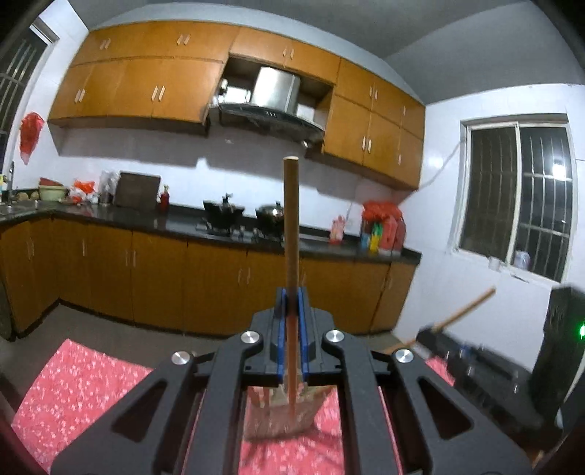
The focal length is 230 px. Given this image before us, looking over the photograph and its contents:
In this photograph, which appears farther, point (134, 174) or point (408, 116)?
point (408, 116)

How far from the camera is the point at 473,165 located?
4.783 ft

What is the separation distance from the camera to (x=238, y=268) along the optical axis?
54.70 inches

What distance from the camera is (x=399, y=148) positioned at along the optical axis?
1.824 metres

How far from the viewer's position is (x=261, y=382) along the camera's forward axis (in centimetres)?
6.5

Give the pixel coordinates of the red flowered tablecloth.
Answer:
(84, 380)

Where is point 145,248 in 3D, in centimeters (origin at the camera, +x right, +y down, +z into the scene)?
(-90.4, 6.3, 117.8)

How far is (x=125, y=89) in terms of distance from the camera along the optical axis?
1.048m

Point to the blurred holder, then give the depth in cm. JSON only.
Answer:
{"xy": [282, 413], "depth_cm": 27.1}

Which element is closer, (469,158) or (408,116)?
(469,158)

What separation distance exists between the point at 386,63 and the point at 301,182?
1.598 metres

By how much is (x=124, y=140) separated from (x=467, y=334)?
10.794 feet

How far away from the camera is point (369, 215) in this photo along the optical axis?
2.122 m

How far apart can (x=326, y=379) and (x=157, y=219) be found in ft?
5.324

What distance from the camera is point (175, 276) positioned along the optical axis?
50.06 inches

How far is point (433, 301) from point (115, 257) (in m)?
2.481

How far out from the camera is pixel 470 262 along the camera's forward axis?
1.368 metres

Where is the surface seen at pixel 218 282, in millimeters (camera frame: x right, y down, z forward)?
(-465, 280, 1368)

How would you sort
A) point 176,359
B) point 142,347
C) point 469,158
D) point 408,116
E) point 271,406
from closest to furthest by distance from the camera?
point 176,359, point 271,406, point 142,347, point 469,158, point 408,116
